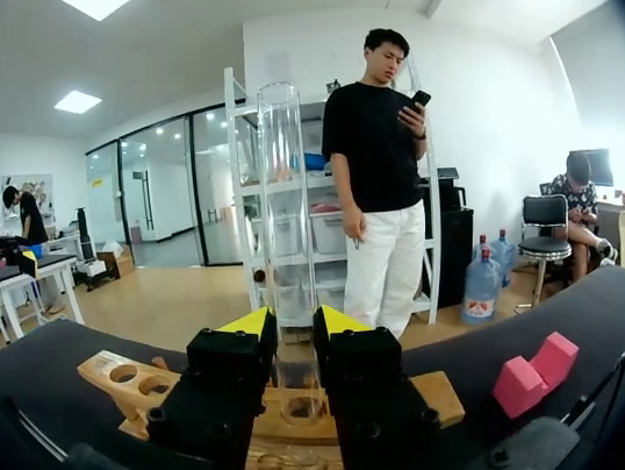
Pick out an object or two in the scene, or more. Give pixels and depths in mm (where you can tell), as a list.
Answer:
- tube (284, 180): 97 mm
- pink block (539, 367)
- rack (440, 391): 91 mm

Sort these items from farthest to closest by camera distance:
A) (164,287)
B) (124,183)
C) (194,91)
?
(124,183) > (194,91) > (164,287)

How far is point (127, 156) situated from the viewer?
10.573ft

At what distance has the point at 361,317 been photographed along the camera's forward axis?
1.056 meters

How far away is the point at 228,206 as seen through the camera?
128.47 inches

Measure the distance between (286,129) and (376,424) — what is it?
109 mm

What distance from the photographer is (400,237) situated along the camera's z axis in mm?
1027

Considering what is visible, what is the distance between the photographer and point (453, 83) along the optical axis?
1.530 meters

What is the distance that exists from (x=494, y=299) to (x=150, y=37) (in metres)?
3.507

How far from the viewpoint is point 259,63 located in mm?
1609

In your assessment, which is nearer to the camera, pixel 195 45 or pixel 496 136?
pixel 496 136

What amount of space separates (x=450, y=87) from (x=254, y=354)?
2.267 m

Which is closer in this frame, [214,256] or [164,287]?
[164,287]

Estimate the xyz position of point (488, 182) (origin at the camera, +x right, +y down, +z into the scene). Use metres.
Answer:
(1.516, -0.423, 1.676)

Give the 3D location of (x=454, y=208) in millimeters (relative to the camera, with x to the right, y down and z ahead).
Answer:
(1014, -171, 1533)

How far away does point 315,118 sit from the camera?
5.332 ft

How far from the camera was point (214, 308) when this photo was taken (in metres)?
2.027

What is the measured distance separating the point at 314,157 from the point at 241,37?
5.436 ft
